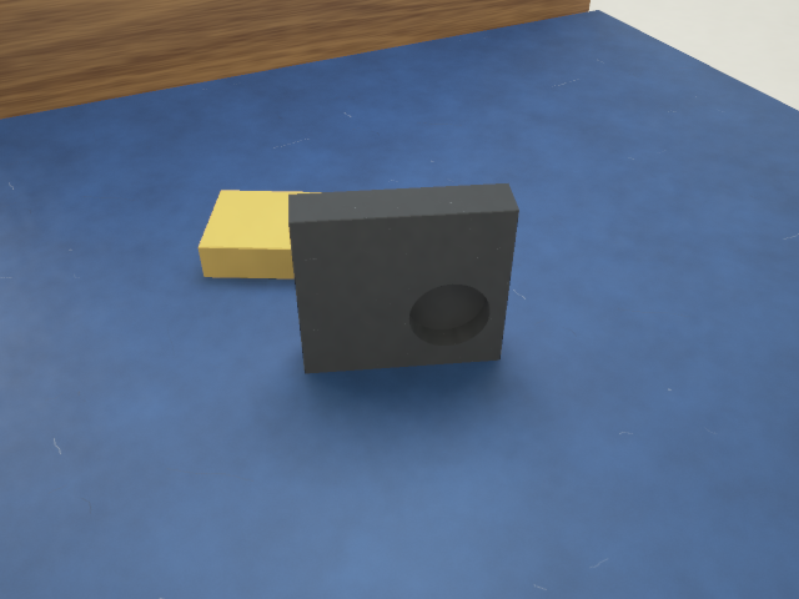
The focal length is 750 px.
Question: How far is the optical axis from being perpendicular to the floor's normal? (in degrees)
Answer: 40

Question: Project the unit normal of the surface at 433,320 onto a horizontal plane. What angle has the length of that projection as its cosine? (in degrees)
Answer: 0

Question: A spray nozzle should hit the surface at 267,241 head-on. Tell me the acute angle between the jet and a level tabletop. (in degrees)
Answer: 89

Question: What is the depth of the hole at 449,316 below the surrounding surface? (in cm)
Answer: 1.5

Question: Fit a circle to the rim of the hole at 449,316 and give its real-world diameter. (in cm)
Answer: 5.0

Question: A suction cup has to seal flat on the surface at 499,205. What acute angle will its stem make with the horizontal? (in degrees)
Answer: 88

